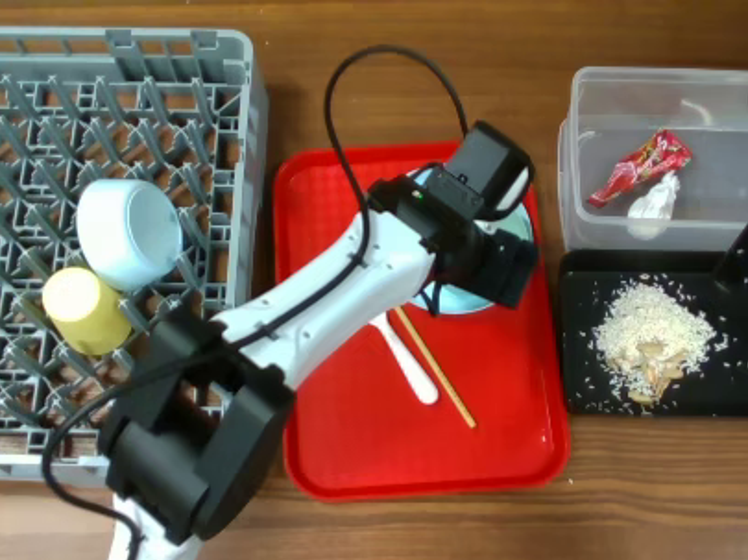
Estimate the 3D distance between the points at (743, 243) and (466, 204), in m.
0.21
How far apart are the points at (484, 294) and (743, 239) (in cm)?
23.4
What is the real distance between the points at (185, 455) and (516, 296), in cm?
39.6
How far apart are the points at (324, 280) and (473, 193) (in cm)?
18.3
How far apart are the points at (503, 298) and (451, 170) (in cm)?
17.0
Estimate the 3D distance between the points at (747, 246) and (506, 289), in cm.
22.9
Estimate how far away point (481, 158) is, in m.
0.66
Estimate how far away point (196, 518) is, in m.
0.50
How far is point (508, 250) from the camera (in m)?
0.78
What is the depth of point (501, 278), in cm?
77.7
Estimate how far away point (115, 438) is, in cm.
51.1
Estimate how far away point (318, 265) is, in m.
0.55
